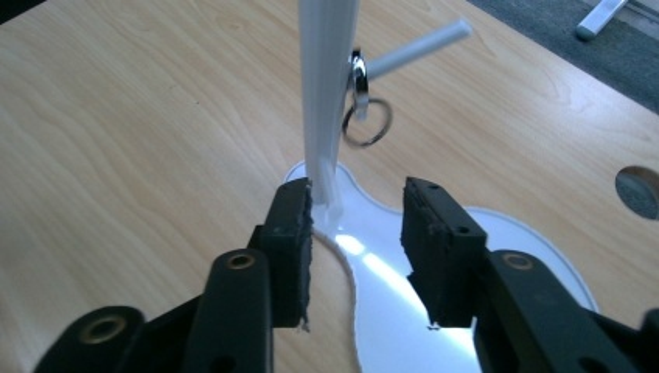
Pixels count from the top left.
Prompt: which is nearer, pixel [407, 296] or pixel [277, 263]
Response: Pixel [277, 263].

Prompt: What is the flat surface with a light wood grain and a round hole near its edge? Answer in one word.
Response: Table

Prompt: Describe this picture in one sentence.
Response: A black two-fingered gripper is near a glossy white stand with metal rings hanging from its peg, on a light wood-grain surface.

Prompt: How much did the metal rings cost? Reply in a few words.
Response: Can't tell from the photo.

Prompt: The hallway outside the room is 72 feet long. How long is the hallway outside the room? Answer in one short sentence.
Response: The hallway is 72 feet long.

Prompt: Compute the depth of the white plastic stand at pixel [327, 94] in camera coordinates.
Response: 143 millimetres.

